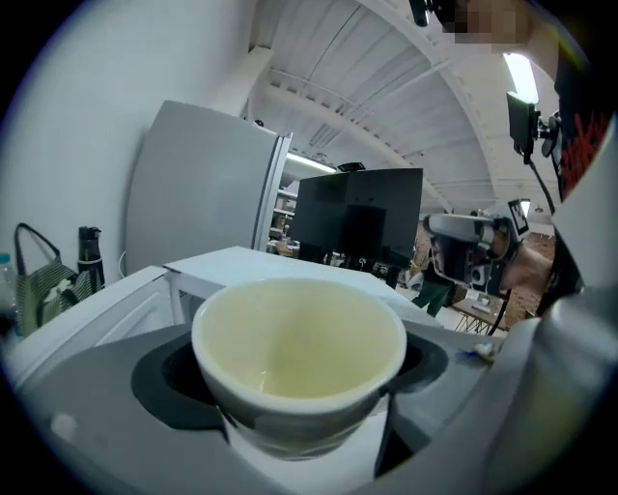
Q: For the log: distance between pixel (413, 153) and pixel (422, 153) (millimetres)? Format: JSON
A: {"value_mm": 158}
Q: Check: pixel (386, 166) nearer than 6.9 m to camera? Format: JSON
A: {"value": true}
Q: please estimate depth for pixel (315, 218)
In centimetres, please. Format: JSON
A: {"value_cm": 143.6}
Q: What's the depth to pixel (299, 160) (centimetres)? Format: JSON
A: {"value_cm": 269.5}
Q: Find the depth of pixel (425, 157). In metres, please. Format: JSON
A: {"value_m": 2.025}
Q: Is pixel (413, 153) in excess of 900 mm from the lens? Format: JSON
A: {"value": true}
